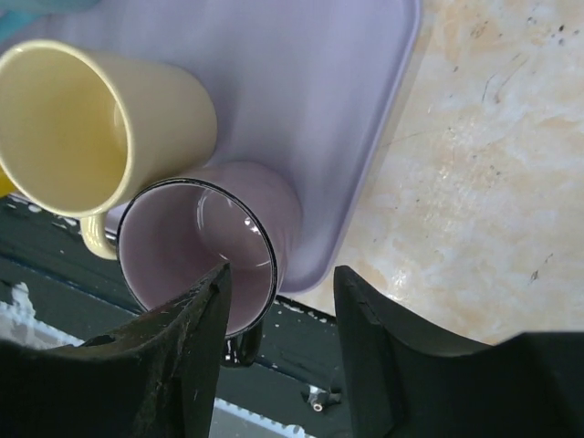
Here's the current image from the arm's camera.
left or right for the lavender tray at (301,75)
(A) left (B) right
B
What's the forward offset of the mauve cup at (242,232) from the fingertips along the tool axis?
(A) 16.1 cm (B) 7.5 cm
B
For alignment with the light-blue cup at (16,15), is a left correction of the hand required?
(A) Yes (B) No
A
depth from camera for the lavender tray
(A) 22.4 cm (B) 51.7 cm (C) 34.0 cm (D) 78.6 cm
A
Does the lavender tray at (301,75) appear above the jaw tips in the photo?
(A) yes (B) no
A
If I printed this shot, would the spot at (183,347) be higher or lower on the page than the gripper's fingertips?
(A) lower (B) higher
A
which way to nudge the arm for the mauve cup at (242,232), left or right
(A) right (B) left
B
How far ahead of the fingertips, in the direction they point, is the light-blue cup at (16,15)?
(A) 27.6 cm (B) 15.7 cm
B
